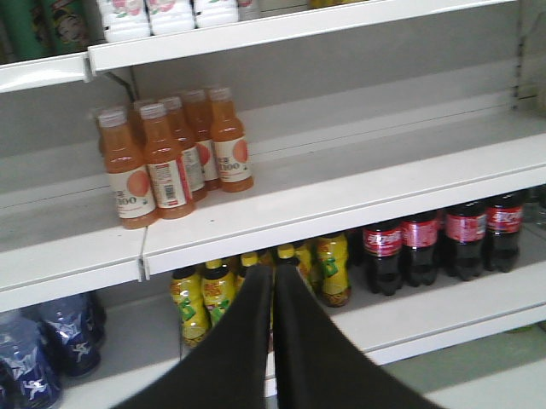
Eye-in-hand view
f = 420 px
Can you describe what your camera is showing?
White shelves hold groups of bottled drinks, with orange bottles on the middle shelf and yellow, dark red-labelled and dark blue ones below, while a dark gripper shape rises in the foreground.
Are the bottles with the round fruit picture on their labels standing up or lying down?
They are standing upright.
How far does the spot at (x=273, y=119) lie from the point of view of this shot?
0.959 metres.
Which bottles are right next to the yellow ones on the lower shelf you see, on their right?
Dark bottles with red labels
camera to the point near (x=409, y=308) distance pls
0.877 metres.
